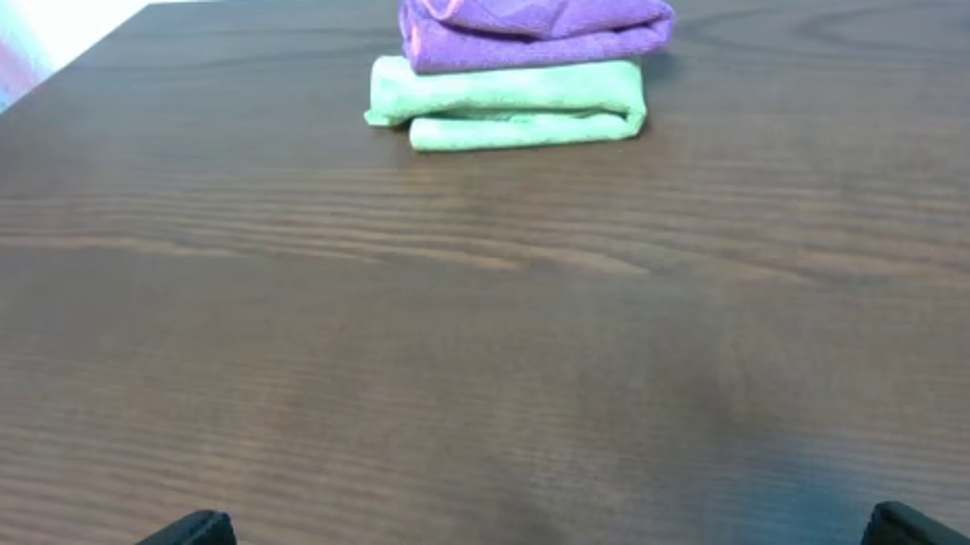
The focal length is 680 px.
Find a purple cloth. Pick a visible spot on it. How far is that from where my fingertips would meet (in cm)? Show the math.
Where the fingertips would meet: at (529, 540), depth ≈ 9.5 cm
Purple cloth: at (492, 15), depth ≈ 36.6 cm
Ahead = object depth - fingertip depth = 36.6 - 9.5 = 27.1 cm
Right of the fingertips ≈ -2.3 cm
Down from the fingertips ≈ -18.9 cm
Straight-line distance = sqrt(ahead^2 + right^2 + down^2) = sqrt(27.1^2 + (-2.3)^2 + (-18.9)^2) = 33.1 cm
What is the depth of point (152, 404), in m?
0.298
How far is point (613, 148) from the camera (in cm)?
39.3
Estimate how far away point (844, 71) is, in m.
0.420
